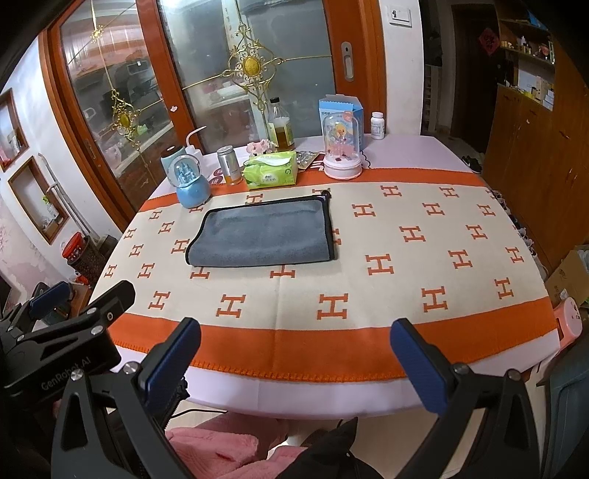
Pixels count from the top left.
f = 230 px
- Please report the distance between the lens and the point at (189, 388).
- It's about 28.3 cm away.
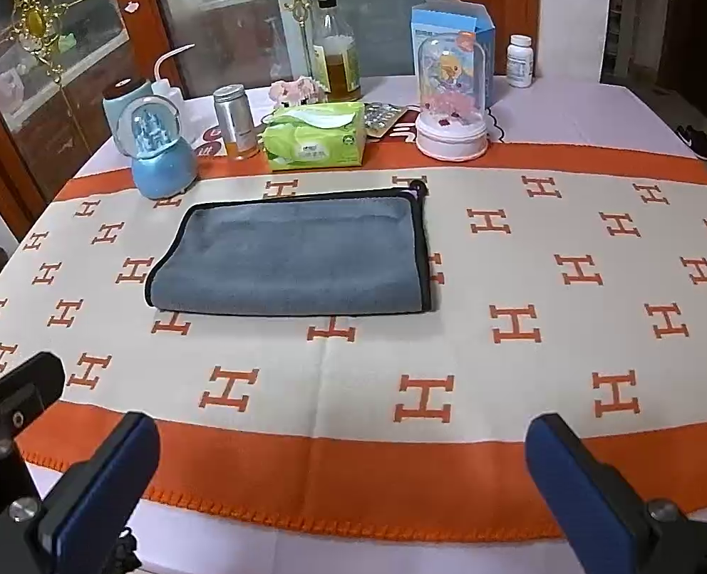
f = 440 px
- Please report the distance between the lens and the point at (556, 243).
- It's about 46.0 cm away.
